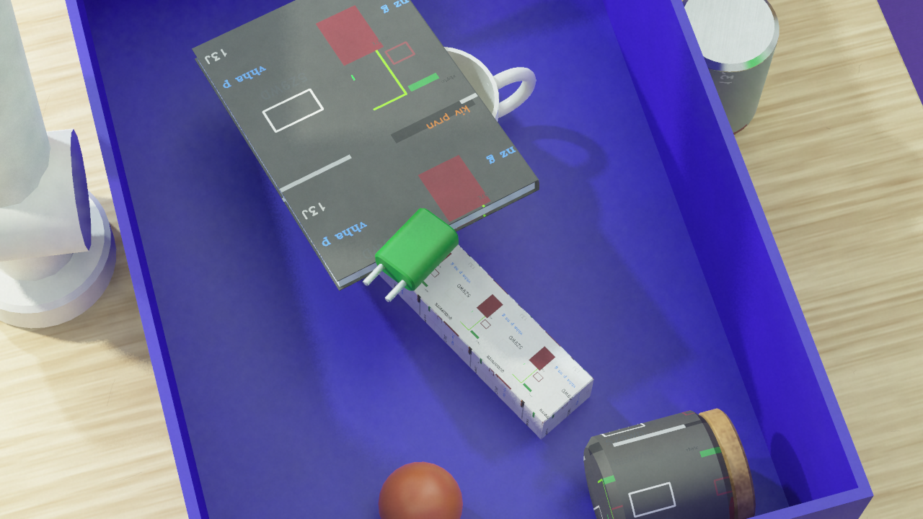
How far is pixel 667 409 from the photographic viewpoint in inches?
54.96

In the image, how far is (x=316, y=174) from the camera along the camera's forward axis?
1358 millimetres

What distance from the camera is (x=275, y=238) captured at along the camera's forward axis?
56.96 inches

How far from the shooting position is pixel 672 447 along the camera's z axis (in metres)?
1.294

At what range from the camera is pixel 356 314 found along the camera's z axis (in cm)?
142.3

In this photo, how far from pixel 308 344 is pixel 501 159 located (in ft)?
0.642

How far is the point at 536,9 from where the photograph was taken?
5.023ft

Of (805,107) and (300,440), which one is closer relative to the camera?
(300,440)

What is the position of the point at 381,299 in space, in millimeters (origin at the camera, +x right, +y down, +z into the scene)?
(-58, 29, 1428)

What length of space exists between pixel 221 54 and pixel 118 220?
199mm

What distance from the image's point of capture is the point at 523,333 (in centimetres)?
138.0

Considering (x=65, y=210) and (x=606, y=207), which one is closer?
(x=65, y=210)

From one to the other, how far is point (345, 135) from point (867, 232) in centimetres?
39.4

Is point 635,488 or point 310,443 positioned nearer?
point 635,488

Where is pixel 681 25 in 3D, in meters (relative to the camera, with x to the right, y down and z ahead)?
(0.147, -0.157, 1.332)

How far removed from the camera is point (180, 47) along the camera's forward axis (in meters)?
1.512

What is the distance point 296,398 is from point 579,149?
0.935 ft
